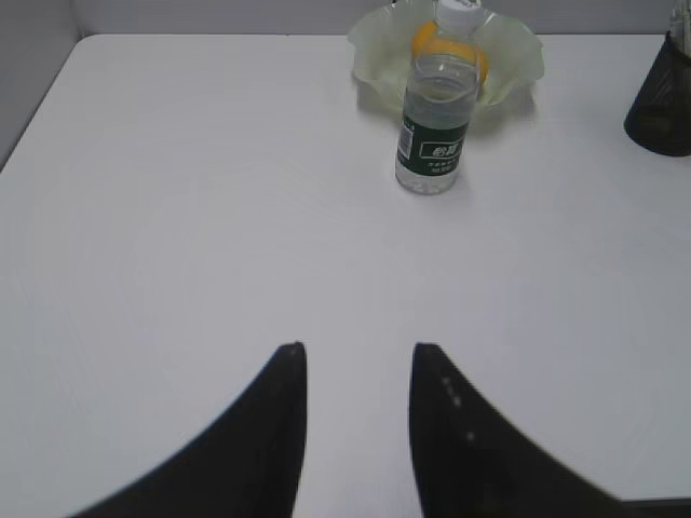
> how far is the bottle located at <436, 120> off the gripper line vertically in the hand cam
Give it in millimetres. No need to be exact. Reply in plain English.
Roughly 8 mm up.
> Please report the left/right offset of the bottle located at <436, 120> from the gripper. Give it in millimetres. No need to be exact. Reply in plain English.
Best guess: 70 mm right.
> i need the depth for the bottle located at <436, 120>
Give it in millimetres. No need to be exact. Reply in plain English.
435 mm or so.
